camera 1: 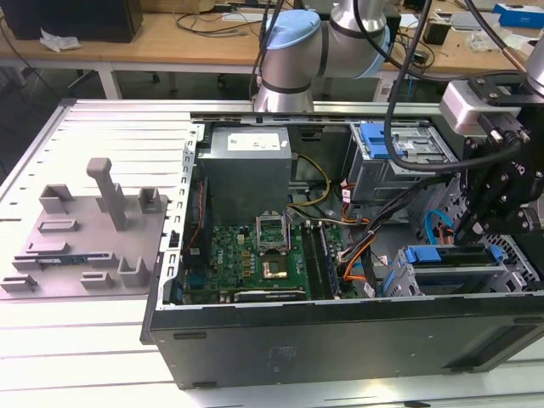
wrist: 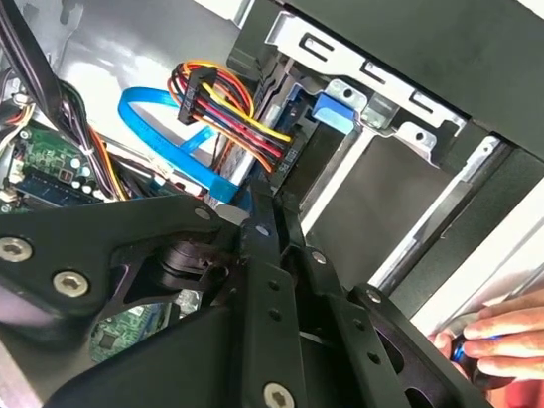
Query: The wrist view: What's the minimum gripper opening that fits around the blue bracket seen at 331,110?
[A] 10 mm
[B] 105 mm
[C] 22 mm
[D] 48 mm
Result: [A]
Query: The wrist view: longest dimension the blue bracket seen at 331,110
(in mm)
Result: 18 mm.
